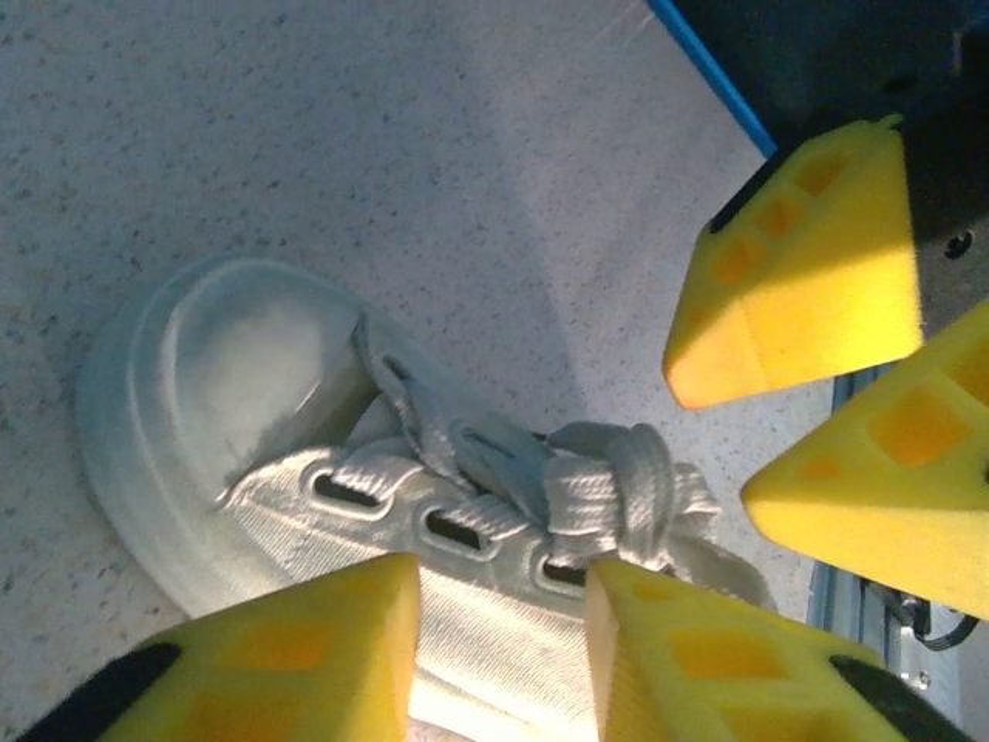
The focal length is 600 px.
Operator: From the fingertips, how far forward (along the gripper axis) is the sneaker? (Unit: cm) Round it.
Robot: 6
Operator: Does the direction the gripper faces take it within 3.9 cm of the sneaker? Reply YES or NO.
Robot: NO
